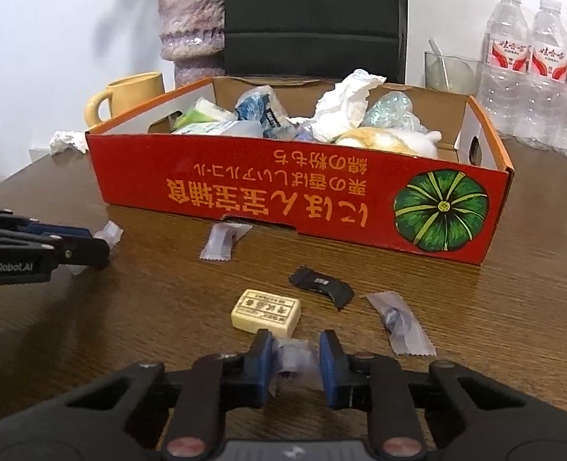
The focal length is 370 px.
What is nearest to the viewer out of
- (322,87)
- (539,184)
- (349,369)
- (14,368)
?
(349,369)

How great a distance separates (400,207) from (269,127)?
0.199 meters

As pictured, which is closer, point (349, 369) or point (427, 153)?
point (349, 369)

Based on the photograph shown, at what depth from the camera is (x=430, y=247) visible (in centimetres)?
22.8

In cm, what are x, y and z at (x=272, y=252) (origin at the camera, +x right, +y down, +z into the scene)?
(-0.7, 1.5, 24.7)

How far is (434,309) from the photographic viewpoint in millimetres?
195

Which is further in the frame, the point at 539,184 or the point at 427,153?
the point at 539,184

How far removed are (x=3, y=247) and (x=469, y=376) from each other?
0.603 feet

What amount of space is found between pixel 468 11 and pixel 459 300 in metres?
0.464

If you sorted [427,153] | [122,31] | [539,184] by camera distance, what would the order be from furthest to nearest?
1. [122,31]
2. [539,184]
3. [427,153]

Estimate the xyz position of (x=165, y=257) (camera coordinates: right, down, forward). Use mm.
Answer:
(-82, 18, 246)

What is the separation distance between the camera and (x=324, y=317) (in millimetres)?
194

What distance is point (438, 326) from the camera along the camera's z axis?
0.603 feet

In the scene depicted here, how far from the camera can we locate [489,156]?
239mm

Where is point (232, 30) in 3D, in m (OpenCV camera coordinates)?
(-0.076, -0.293, 0.479)

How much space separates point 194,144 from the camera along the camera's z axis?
0.245m

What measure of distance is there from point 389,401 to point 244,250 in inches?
7.39

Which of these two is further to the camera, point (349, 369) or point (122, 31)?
point (122, 31)

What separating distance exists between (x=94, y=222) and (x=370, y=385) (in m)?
0.291

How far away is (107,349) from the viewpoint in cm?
17.8

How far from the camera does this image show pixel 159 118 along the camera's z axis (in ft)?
1.217

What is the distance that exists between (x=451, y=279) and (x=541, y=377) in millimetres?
87

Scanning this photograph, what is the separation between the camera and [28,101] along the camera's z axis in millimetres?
968
